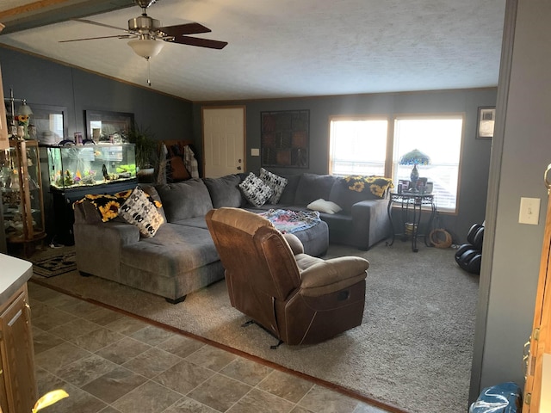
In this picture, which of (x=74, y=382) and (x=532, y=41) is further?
(x=74, y=382)

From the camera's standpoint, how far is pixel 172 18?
394cm

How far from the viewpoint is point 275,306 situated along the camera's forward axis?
293 centimetres

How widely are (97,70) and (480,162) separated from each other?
18.7 feet

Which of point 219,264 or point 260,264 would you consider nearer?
point 260,264

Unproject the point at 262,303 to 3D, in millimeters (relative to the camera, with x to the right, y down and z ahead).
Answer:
(-98, 708, 3057)

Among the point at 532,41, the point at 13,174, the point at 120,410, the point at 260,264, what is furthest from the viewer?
the point at 13,174

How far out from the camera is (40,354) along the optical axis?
291cm

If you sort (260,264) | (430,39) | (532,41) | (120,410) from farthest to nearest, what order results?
1. (430,39)
2. (260,264)
3. (120,410)
4. (532,41)

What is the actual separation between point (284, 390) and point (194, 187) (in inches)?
133

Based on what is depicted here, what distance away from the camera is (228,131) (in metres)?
7.87

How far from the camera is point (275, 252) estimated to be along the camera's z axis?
2666mm

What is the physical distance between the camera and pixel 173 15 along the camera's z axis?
3.85m

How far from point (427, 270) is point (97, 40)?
15.3 feet

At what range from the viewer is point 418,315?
357cm

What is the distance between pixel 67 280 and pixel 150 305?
123 cm

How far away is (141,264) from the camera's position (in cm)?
387

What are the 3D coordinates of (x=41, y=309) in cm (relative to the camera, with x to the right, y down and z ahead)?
(-203, 89, 363)

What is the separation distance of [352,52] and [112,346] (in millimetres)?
3582

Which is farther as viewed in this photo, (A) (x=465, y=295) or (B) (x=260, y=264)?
(A) (x=465, y=295)

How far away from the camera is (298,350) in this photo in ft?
9.78

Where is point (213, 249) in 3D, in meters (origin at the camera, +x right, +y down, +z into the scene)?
(-0.60, 0.42, 4.07)

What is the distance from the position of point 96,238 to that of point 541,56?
3936mm
